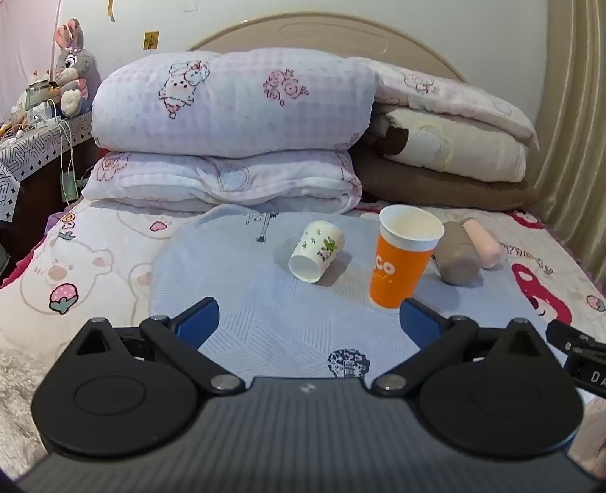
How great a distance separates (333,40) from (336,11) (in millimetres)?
127

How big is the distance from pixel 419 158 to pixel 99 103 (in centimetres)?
77.7

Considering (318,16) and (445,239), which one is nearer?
(445,239)

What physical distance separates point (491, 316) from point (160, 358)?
1.519 ft

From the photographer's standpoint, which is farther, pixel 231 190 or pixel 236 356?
pixel 231 190

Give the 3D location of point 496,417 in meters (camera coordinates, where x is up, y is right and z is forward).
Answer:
(-0.040, 0.041, 0.041)

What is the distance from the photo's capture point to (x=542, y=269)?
0.53m

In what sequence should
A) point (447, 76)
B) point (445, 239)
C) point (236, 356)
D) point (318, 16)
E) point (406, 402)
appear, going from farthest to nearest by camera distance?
1. point (447, 76)
2. point (318, 16)
3. point (445, 239)
4. point (236, 356)
5. point (406, 402)

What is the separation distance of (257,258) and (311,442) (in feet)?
1.38

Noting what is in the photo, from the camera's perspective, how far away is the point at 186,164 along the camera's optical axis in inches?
21.71

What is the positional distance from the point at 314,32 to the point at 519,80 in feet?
3.29

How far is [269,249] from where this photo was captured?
1.573 feet

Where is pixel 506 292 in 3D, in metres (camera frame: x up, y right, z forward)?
(-0.107, 0.372, 0.420)

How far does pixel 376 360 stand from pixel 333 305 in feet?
0.34

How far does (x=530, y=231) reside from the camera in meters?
0.68

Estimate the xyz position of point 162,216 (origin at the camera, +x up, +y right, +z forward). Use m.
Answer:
(0.042, -0.319, 0.571)

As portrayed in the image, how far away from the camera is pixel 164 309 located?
1.115 feet

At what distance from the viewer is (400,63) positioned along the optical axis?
2.957 feet

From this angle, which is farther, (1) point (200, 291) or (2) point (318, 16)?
(2) point (318, 16)

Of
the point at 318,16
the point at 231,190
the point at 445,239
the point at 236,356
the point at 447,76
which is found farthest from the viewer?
the point at 447,76

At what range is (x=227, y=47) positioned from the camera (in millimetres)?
866

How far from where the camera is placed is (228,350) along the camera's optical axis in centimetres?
30.3

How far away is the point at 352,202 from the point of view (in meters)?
0.62
